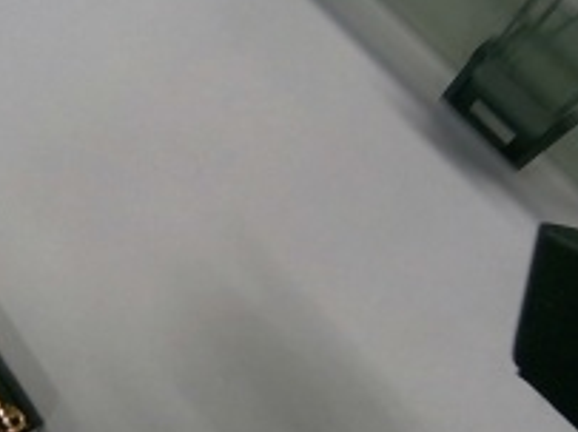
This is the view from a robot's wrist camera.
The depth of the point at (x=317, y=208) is 164 mm.
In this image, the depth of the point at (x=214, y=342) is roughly 149 mm.
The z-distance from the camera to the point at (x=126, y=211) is 156 mm.
